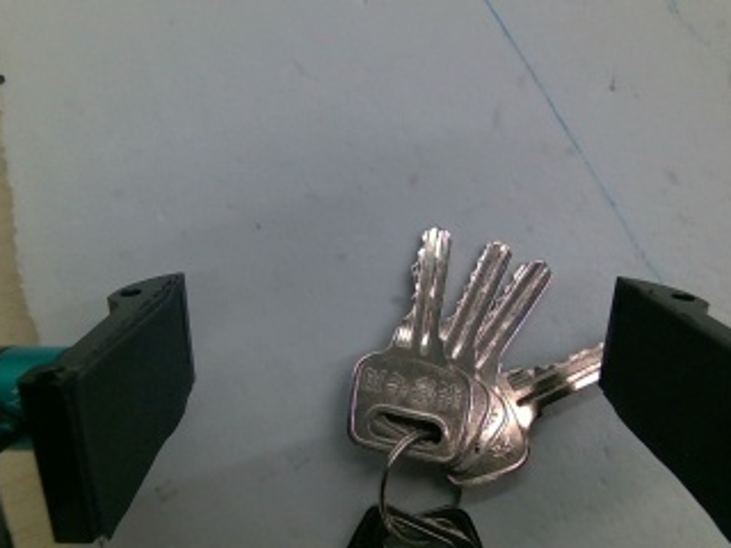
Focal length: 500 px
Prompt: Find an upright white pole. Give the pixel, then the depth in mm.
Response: There isn't an upright white pole in this view.

Prompt: Checking: how far is the spot at (245, 466) from my camera right now?
Response: The camera is separated from the spot at (245, 466) by 99 millimetres.

Prompt: Point to any keys, then give the depth in mm.
Response: (458, 368), 106 millimetres

